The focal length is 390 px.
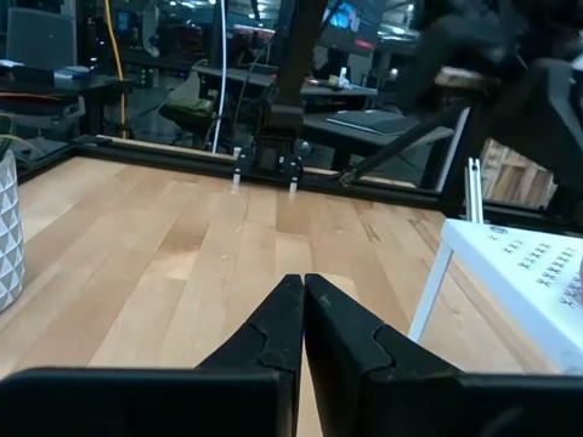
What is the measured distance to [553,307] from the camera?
0.581 feet

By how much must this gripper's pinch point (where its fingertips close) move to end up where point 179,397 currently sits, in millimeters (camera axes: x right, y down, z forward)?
(-12, -4, -75)

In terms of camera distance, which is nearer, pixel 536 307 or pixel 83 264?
pixel 536 307

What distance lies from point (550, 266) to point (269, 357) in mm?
212

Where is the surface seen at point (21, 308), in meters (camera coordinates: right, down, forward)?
(-0.238, 0.080, 0.326)

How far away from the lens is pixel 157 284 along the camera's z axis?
0.400 m

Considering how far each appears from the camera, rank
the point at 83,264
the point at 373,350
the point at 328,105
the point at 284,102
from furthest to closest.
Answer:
the point at 328,105
the point at 284,102
the point at 83,264
the point at 373,350

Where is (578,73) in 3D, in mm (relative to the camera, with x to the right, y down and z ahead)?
(185, -94, 267)

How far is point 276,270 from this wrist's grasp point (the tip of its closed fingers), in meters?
0.366

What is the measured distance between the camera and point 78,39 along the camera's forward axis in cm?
283.9

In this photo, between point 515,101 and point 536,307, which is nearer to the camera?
point 536,307

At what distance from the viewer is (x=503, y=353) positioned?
40.8 centimetres

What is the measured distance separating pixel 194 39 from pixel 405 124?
2.475m

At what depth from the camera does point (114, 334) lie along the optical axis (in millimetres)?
322

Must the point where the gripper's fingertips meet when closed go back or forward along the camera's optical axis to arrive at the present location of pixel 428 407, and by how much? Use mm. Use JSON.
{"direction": "back", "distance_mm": 68}

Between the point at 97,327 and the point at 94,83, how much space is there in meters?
2.101

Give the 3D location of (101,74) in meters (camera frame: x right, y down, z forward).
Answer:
(-1.148, -0.868, 2.291)

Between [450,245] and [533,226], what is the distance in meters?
0.693

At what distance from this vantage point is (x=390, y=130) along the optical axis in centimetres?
115.6

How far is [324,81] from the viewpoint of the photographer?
57.19 inches

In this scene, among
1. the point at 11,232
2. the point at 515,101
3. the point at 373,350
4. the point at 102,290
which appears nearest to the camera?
the point at 373,350

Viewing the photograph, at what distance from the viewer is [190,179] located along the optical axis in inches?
28.53

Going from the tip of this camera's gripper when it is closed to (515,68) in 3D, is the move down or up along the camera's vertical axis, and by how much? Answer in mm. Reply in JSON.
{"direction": "up", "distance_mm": 112}

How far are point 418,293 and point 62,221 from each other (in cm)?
45.5

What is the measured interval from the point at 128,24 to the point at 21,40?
0.785 metres

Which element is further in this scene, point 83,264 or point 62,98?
point 62,98

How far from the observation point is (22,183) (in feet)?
1.845
